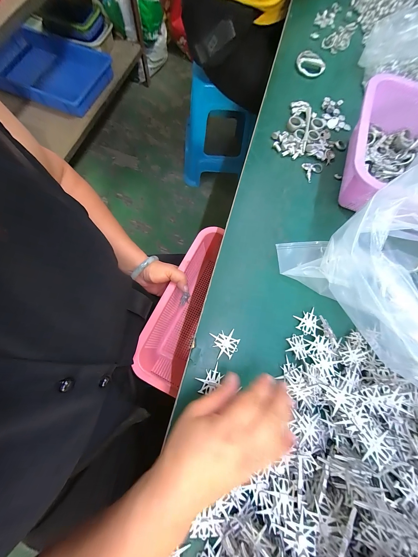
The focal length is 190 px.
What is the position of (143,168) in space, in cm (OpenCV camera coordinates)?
(-39.4, -66.4, 117.3)

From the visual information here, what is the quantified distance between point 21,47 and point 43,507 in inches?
73.16

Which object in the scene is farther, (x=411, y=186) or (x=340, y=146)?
(x=340, y=146)

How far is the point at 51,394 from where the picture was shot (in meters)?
0.139

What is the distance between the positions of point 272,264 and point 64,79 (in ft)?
5.005

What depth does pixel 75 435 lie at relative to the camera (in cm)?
15.8

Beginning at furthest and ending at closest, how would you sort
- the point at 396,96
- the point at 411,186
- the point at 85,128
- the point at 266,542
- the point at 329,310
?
the point at 85,128 > the point at 396,96 > the point at 329,310 > the point at 411,186 > the point at 266,542

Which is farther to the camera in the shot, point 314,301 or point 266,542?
point 314,301

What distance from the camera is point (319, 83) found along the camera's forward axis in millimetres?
400

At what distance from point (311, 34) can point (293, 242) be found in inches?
20.58

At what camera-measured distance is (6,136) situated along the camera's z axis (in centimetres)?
15.1

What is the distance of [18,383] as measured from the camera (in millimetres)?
125

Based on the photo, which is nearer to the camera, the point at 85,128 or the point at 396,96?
the point at 396,96

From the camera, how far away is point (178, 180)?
1.140 m

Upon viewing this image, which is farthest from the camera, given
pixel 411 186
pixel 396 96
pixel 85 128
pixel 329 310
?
pixel 85 128

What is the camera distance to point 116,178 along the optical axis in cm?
111.5

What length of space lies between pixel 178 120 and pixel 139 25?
1.424ft

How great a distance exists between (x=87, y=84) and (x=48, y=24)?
32.9 centimetres

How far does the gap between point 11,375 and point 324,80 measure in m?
0.658

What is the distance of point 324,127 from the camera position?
0.363 metres

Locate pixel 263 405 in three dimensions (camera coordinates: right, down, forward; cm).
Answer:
(5.2, 12.1, 18.5)

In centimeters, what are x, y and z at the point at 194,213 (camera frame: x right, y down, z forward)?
(-8.1, -37.3, 111.7)

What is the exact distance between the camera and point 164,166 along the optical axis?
119.1 centimetres
